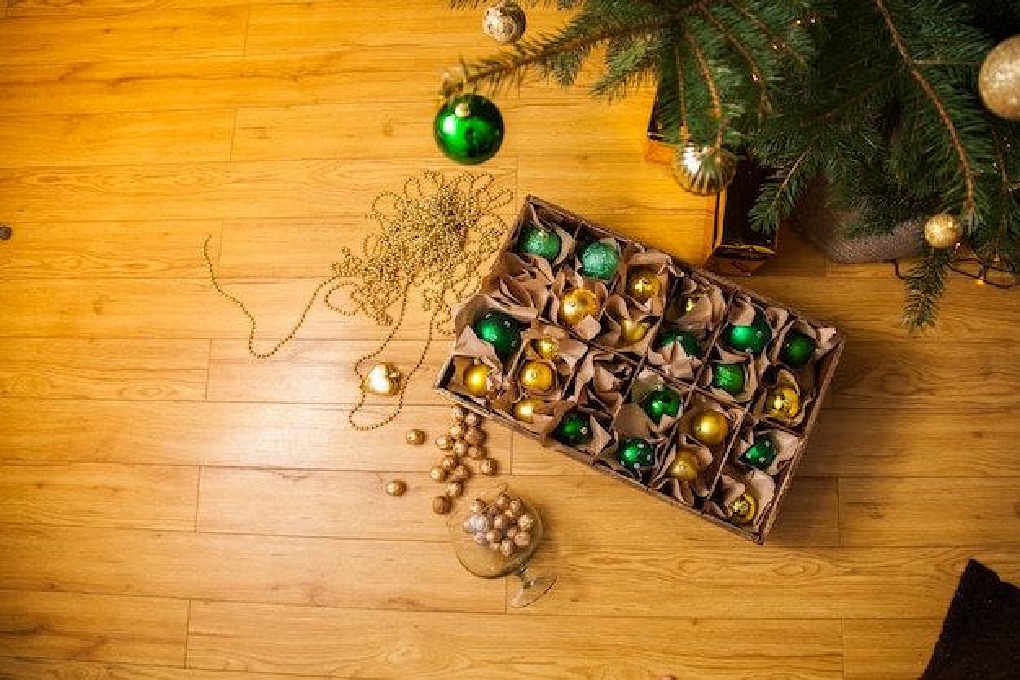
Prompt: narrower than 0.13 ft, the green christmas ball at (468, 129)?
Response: No.

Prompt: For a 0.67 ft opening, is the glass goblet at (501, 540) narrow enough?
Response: Yes.

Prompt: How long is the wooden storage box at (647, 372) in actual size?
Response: 1.7 ft.

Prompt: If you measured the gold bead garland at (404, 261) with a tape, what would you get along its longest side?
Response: 1.6 ft.

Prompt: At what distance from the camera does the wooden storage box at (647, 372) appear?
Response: 5.2 ft.

